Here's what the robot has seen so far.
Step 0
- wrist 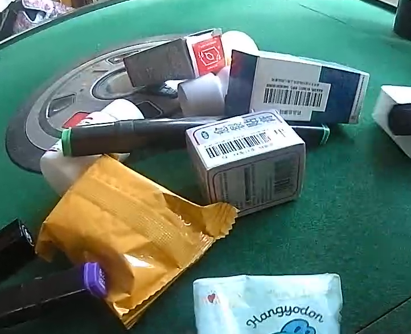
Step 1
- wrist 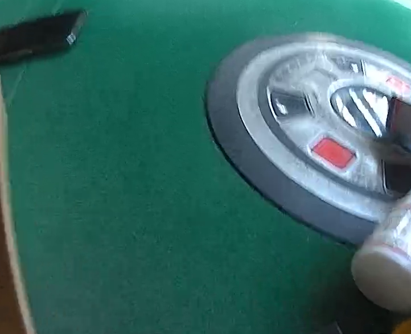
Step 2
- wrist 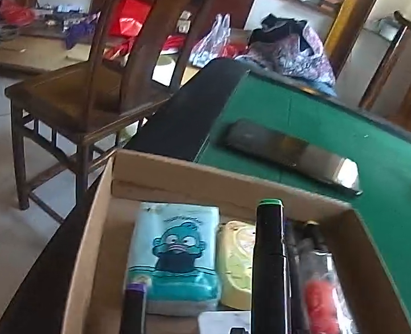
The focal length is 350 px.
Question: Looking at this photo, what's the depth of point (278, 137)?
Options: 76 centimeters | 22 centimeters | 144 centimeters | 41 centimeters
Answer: 41 centimeters

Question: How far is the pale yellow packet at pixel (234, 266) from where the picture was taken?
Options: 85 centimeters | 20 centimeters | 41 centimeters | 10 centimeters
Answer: 20 centimeters

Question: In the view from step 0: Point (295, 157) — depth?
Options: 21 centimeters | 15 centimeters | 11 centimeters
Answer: 15 centimeters

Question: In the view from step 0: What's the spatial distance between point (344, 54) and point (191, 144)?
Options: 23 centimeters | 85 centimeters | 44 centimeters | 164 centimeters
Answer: 23 centimeters

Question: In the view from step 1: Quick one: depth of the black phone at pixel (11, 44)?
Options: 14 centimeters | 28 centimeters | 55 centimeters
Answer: 28 centimeters

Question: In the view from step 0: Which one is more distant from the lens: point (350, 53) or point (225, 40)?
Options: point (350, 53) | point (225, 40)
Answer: point (350, 53)

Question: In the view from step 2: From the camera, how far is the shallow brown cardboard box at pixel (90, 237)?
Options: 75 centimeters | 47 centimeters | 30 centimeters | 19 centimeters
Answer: 19 centimeters

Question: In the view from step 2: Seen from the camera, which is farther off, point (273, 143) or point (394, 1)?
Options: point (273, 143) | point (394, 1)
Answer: point (394, 1)

